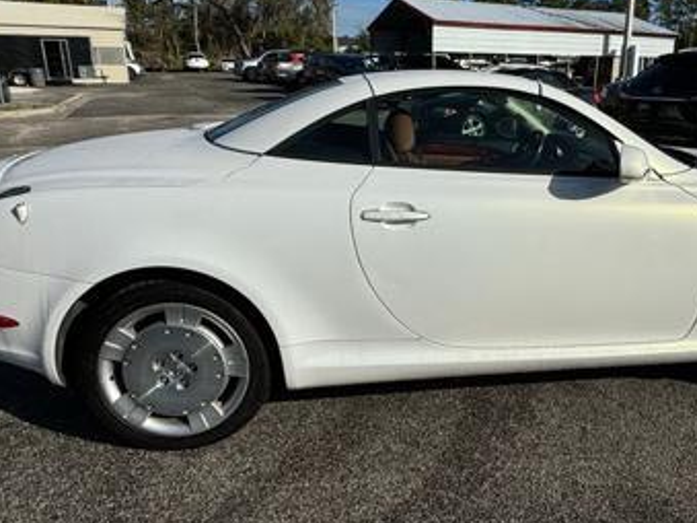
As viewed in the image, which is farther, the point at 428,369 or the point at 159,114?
the point at 159,114

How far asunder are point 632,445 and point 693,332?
22.3 inches

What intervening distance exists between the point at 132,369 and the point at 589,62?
3578 centimetres

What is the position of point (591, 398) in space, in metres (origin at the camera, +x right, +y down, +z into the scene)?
(1.13, 0.63, 2.95)

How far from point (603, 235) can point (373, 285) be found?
3.12 ft

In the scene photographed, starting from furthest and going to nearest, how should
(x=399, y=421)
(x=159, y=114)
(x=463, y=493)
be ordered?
(x=159, y=114) > (x=399, y=421) > (x=463, y=493)

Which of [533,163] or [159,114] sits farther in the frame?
[159,114]

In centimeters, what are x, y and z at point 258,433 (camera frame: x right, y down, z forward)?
(-35, 70, 286)

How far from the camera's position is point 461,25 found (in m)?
29.8

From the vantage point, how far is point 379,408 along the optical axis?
2.99 metres

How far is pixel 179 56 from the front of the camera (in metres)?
63.3

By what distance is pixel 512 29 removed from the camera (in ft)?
100

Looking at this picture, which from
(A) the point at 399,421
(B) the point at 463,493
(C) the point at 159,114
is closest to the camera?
(B) the point at 463,493

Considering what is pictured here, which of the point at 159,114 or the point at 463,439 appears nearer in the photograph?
the point at 463,439

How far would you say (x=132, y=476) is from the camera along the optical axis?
2.65 m

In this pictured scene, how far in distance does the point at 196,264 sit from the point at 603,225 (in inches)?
62.4

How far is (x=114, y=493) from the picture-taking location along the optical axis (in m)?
2.57

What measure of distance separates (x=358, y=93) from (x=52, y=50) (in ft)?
121

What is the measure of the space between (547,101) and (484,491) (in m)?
1.58

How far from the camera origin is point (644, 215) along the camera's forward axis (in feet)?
8.31

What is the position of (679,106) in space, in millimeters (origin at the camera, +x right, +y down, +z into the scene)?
(3354, -1568, 6094)

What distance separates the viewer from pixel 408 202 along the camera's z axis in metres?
2.51

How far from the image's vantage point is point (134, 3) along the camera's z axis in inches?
2600
